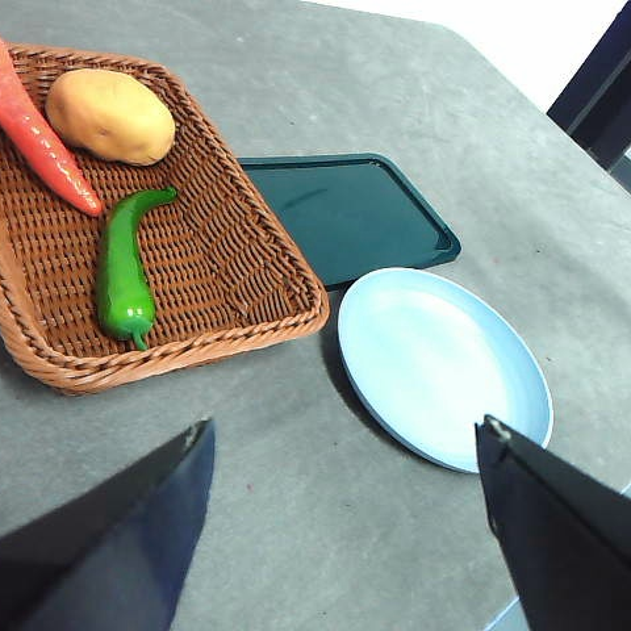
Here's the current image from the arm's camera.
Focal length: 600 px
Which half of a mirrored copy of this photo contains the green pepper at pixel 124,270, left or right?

right

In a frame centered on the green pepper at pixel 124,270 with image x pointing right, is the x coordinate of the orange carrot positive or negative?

negative

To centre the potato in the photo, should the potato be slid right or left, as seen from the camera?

right

